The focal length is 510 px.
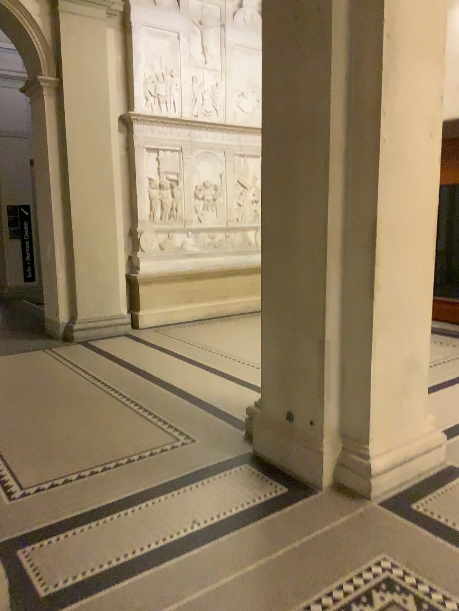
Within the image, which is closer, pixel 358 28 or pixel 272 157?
pixel 358 28

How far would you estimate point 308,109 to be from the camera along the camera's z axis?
8.81 ft

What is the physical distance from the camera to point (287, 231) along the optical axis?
2957 mm

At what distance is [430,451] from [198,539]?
155 centimetres

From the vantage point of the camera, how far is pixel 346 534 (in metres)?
2.43

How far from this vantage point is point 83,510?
2.65 m

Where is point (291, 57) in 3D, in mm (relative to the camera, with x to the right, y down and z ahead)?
(342, -1309, 2764)

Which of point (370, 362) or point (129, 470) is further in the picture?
point (129, 470)

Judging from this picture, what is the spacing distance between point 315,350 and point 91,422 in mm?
1861

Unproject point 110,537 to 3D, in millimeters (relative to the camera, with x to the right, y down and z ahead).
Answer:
(-564, 1135, 2428)

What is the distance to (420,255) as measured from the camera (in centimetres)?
296

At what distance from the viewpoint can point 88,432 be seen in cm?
360

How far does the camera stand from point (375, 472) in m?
2.81

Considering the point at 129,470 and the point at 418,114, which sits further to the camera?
the point at 129,470

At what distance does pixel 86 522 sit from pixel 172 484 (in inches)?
20.7

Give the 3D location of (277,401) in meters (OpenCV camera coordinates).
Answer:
(0.30, 0.63, 3.16)

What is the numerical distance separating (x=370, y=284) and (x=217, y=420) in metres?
1.68

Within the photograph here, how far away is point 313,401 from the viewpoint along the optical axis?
9.56 feet

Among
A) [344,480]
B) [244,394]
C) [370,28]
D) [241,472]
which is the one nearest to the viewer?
[370,28]

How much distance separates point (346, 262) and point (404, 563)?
4.90ft

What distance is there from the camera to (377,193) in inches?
105

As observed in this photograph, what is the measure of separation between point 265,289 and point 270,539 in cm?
141

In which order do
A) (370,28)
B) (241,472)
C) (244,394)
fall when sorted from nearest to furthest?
1. (370,28)
2. (241,472)
3. (244,394)
